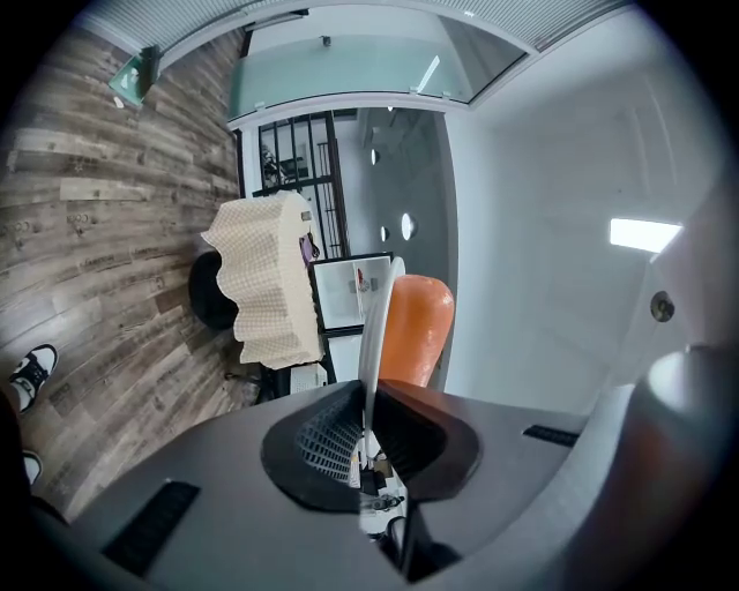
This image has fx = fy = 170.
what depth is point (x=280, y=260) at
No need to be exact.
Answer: 55 centimetres
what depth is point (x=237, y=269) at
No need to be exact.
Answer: 52 centimetres
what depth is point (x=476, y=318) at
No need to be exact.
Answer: 192 centimetres
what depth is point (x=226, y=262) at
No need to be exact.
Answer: 54 centimetres
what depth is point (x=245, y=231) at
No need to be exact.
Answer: 54 centimetres
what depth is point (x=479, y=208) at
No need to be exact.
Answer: 155 centimetres
